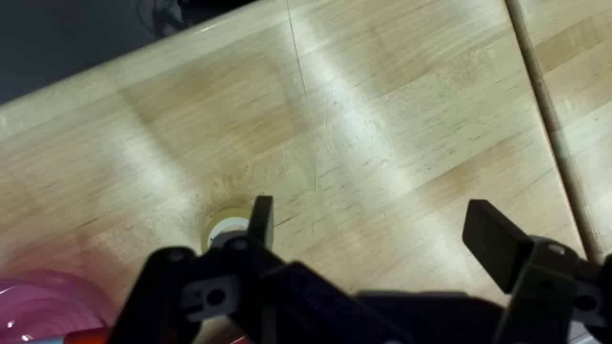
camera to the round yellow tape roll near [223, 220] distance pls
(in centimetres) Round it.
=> 24cm
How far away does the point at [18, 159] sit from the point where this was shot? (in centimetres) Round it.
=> 21cm
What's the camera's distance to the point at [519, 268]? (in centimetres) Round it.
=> 12cm
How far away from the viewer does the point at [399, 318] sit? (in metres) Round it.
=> 0.08m
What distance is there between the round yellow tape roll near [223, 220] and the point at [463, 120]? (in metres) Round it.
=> 0.20m
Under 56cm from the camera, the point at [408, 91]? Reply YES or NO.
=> YES
